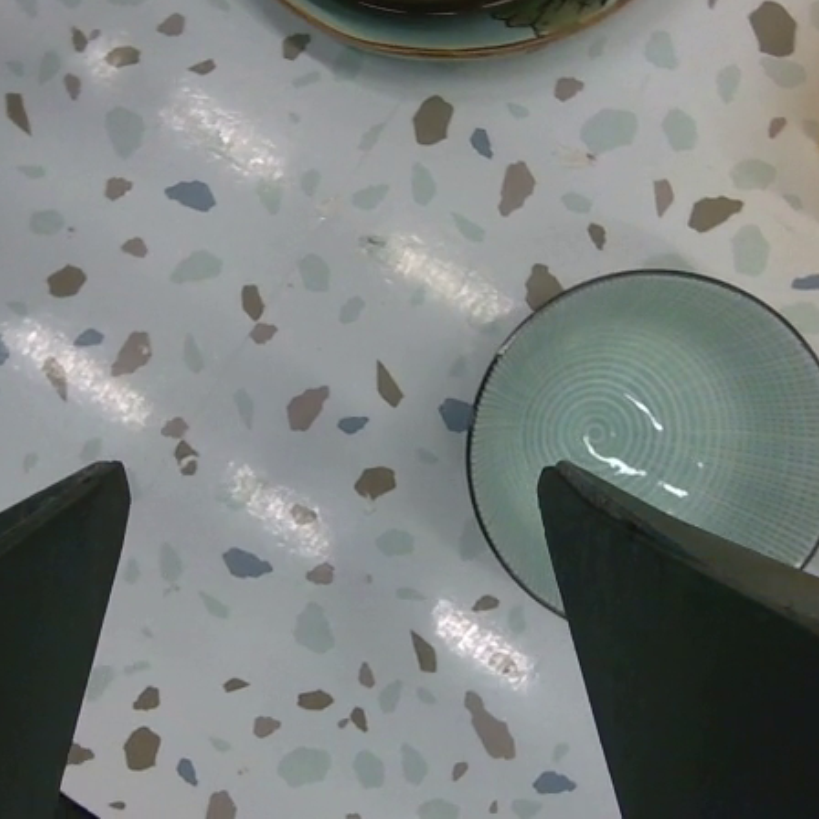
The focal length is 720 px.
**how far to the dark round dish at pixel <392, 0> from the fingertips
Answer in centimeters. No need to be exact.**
Distance is 17 cm.

